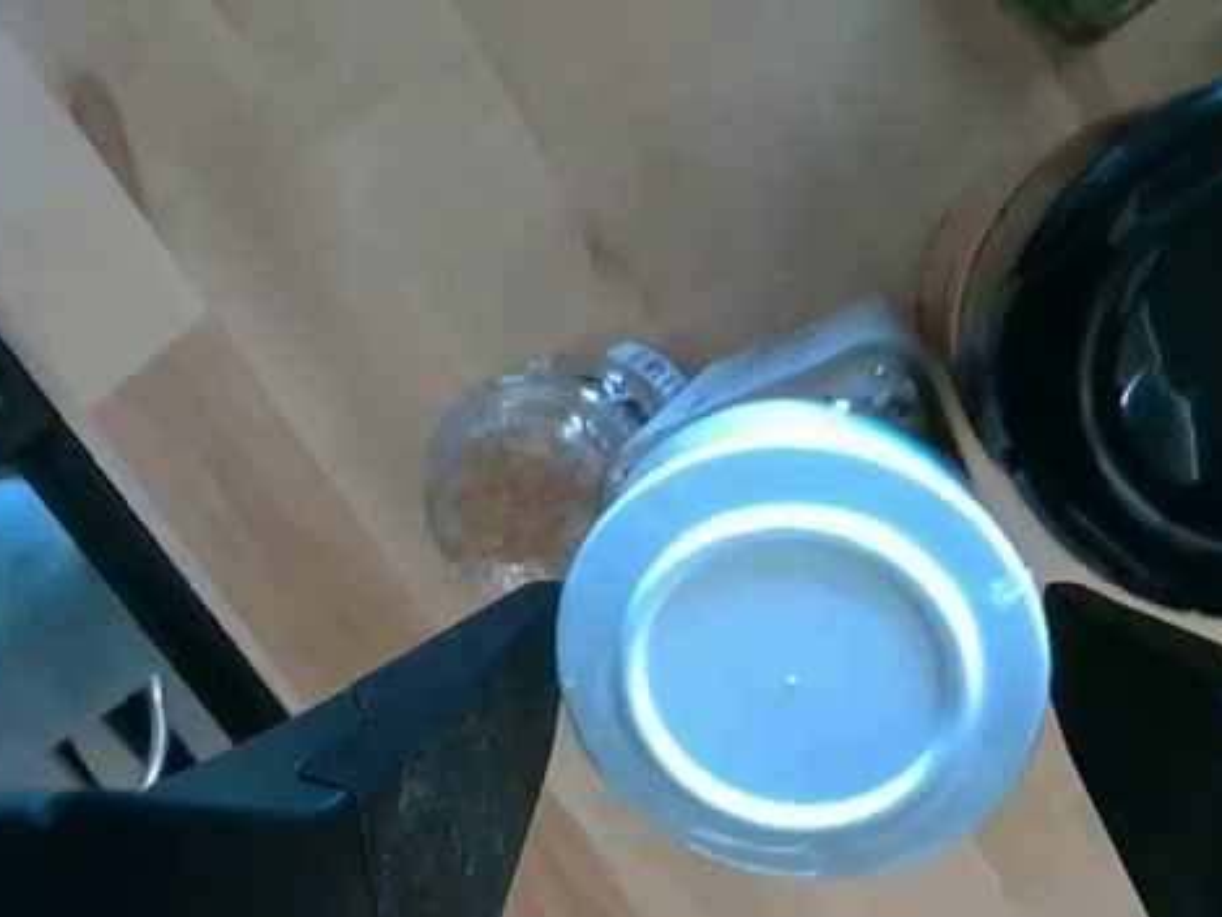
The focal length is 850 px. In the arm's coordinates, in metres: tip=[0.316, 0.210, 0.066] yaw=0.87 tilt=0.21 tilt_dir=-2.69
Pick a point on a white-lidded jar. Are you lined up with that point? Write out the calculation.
White-lidded jar: pixel (788, 663)
Going straight down, the gripper lands at: (802, 617)
Gap right in the picture ≈ 0.000 m
Gap up in the picture ≈ 0.006 m (measured in the arm's xy plane; from this camera angle, the point appears below the landing spot)
Picture right, in the arm's axes = (cos(yaw), sin(yaw)) = (cos(0.87), sin(0.87)) = (0.645, 0.764)
Picture up, in the arm's axes = (-sin(yaw), cos(yaw)) = (-0.764, 0.645)
Move = gap right × picture right + gap up × picture up = 0.000 × (0.645, 0.764) + 0.006 × (-0.764, 0.645) = (-0.005, 0.004) m
Goal = tip + move = (0.316, 0.210) + (-0.005, 0.004) = (0.311, 0.214) m
Length of the move = √((-0.005)² + 0.004²) = 0.006 m
Lined up (within 0.02 m)? 0.006 < 0.02, so yes
